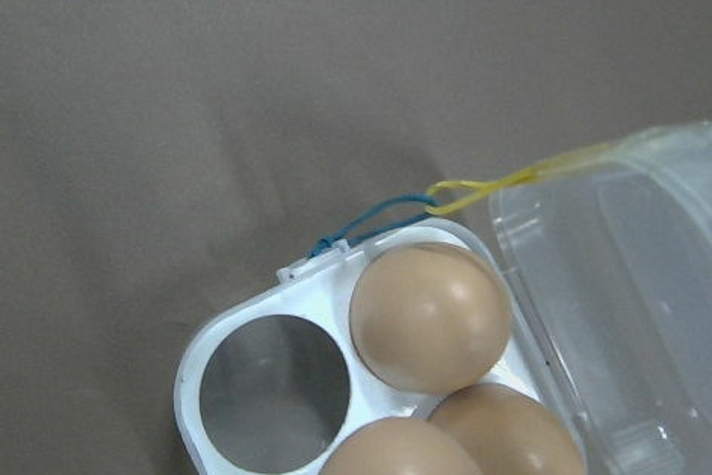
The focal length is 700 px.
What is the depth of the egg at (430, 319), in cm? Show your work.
Physical size ≈ 4.5 cm
Edges: (349, 319), (511, 319)
Size in the image = 511 − 349 = 162 px
Depth = focal length × physical size ÷ size in the image = 700 × 4.5 ÷ 162 = 19.4 cm
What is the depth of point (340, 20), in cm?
24.7
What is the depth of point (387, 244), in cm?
20.7
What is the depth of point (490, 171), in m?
0.25
